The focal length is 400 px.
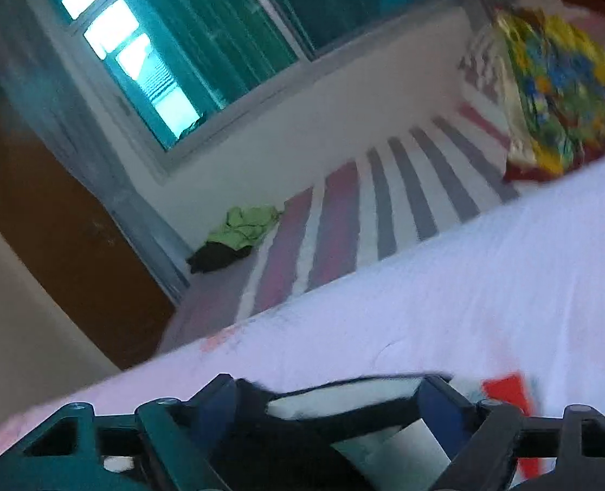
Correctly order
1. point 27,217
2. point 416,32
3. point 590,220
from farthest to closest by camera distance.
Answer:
point 27,217, point 416,32, point 590,220

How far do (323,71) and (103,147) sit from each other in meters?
1.08

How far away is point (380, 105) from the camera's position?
1.60 meters

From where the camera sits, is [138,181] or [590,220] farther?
[138,181]

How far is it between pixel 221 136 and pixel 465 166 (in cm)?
110.3

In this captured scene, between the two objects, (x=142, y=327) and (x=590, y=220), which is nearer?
(x=590, y=220)

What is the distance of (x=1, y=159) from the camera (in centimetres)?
186.0

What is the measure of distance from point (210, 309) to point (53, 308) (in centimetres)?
167.4

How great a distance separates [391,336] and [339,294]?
0.10m

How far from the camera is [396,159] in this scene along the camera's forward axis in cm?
140.2

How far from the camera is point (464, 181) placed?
0.99 metres

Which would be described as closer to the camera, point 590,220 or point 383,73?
point 590,220

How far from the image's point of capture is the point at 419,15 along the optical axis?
1420mm

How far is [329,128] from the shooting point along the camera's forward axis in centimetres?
167.7

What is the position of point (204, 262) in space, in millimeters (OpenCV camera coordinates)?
(-389, 62, 1569)

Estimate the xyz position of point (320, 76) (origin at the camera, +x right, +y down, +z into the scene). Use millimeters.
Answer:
(67, -713, 1600)

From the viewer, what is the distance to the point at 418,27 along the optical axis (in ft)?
4.71

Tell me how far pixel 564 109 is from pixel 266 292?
0.96 meters

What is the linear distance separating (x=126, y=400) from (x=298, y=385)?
29.2 cm

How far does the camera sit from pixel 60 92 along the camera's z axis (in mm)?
1599

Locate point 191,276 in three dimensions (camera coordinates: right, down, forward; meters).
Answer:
(-0.539, 0.146, 1.916)

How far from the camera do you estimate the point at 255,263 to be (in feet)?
4.53

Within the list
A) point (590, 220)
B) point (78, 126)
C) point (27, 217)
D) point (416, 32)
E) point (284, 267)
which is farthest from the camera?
point (27, 217)
